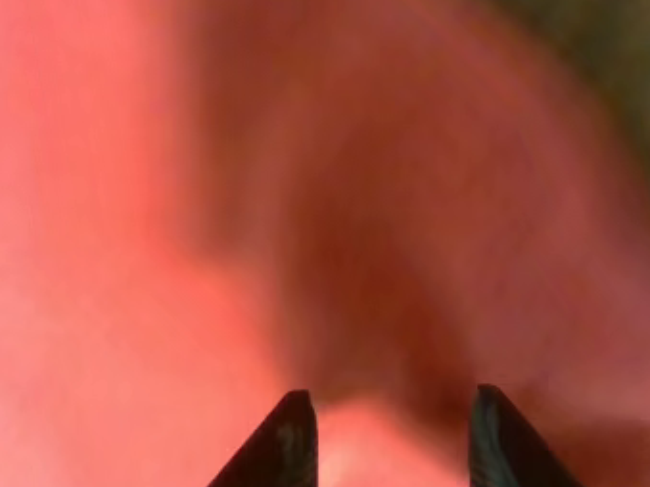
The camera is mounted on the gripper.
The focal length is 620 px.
<question>how much further is point (346,240) than point (560,52) from the cam
I need it in centimeters.</question>
<answer>2.3</answer>
<question>Between point (457,394) and point (647,152), which is at greater depth?</question>
<answer>point (457,394)</answer>
<question>How far off is point (397,213) from whoever took this picture (centimeters)?</question>
<answer>9.8</answer>
<question>From this vantage point, how far off is point (618,225) (centimeters)?</question>
<answer>8.4</answer>
<question>Could you estimate how far point (307,154) is from the camera (centimeters)?</question>
<answer>10.2</answer>
<question>From point (647,152), how far is point (457,394) (centimeters)?</question>
<answer>4.9</answer>
